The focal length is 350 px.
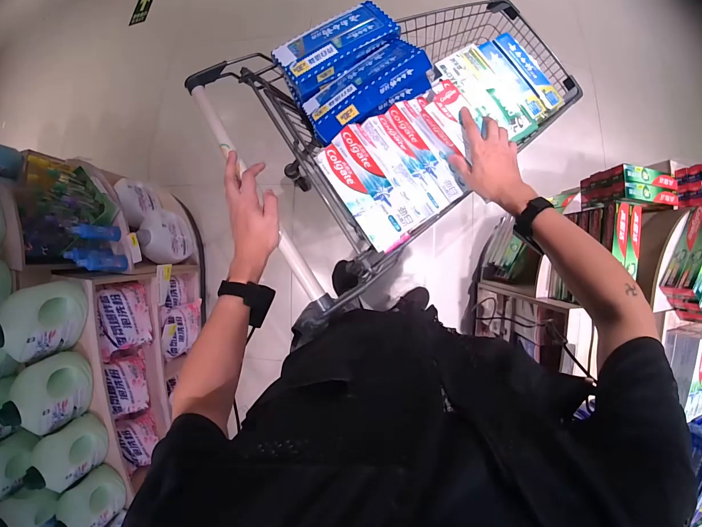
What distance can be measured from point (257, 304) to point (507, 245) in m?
1.060

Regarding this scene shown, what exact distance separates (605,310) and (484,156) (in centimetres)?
31.1

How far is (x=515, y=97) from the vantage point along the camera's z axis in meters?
0.706

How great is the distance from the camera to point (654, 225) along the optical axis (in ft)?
2.525

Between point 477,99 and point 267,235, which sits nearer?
point 267,235

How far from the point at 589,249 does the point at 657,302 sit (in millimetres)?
456

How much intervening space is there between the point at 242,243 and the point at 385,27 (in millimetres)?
490

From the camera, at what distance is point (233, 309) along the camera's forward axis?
18.72 inches

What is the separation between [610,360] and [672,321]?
0.571 m

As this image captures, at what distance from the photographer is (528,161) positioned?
62.64 inches

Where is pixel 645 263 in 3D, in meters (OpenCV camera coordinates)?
(0.872, 0.018, 0.770)

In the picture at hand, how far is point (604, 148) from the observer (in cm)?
152.9

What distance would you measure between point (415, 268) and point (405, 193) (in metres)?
1.047

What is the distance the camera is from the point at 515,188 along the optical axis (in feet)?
1.603

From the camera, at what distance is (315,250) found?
148.0 centimetres

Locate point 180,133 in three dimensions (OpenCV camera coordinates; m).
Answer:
(-0.870, -0.638, 1.530)

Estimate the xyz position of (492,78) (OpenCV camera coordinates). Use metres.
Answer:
(0.335, -0.441, 0.706)

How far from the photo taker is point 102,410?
75.7cm

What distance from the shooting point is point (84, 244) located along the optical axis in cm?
84.1

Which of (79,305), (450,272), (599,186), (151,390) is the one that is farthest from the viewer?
(450,272)

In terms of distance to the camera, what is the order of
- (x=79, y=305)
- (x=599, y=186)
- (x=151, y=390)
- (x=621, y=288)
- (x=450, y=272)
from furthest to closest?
(x=450, y=272), (x=151, y=390), (x=599, y=186), (x=79, y=305), (x=621, y=288)

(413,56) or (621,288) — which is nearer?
(621,288)

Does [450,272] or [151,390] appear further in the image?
[450,272]
